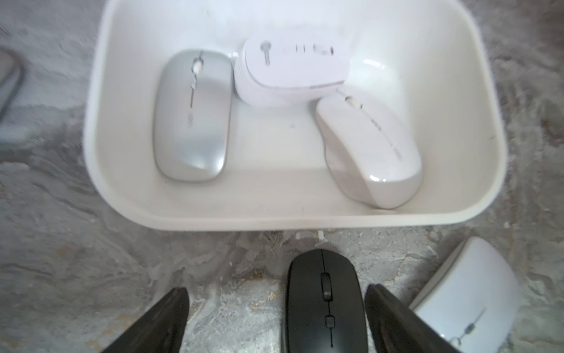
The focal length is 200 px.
What's the sideways correction so the jaws line up with the plain white mouse near (467, 303)? right: 139 mm
displacement to the black mouse near (324, 324), fingertip origin, gripper axes right: 31 mm / down: 49 mm / forward: 13 mm
From the wrist camera, does the white logo-marked mouse near (373, 157) show up left or right of the gripper? right
Check the wrist cam and decide if the hand goes up or down to aim at the plain white mouse near (467, 303). down
